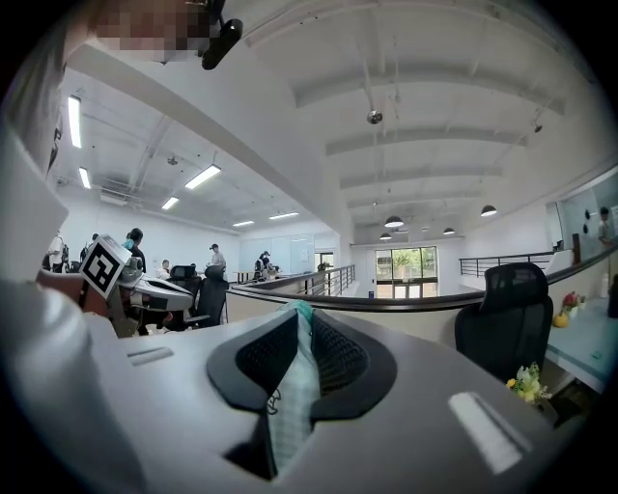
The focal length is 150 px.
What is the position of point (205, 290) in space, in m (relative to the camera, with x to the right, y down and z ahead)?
(-1.168, 0.568, 1.412)

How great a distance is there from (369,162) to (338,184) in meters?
1.200

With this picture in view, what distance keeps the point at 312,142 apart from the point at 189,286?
315.5 cm

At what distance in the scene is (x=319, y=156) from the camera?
9.539 ft

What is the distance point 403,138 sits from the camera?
2409mm

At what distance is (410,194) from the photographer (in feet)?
15.027

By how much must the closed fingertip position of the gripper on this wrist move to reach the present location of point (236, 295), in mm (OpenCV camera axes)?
(-492, 327, 812)

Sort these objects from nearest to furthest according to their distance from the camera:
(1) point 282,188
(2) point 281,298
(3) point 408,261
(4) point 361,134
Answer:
(2) point 281,298, (1) point 282,188, (4) point 361,134, (3) point 408,261

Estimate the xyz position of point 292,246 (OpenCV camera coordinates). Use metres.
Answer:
(-0.651, 0.221, 5.942)

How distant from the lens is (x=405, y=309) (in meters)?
0.519

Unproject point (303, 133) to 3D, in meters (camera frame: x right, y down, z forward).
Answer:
(-0.074, -1.870, 2.198)

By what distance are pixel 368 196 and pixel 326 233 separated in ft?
6.972

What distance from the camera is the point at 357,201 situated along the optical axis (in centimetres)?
543.3

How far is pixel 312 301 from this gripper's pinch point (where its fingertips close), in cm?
68.0

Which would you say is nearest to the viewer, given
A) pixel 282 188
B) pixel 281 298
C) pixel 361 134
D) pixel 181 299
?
pixel 181 299

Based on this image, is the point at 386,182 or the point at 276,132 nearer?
the point at 276,132

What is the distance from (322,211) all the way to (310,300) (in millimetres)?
2360

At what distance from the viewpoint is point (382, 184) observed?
416.7cm

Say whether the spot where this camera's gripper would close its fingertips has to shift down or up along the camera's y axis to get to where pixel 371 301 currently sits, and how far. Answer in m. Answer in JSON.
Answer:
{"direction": "down", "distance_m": 0.245}

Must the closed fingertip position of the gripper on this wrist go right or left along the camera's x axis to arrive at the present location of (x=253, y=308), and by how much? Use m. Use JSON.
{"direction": "left", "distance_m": 0.336}

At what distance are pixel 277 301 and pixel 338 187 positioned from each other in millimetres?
4301

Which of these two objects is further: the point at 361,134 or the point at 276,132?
the point at 361,134

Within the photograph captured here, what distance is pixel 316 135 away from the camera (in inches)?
104.53

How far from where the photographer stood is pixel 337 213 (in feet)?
13.610

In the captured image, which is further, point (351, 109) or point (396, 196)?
point (396, 196)

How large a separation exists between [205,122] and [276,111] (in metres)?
1.091

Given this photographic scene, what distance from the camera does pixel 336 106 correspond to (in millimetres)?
1957
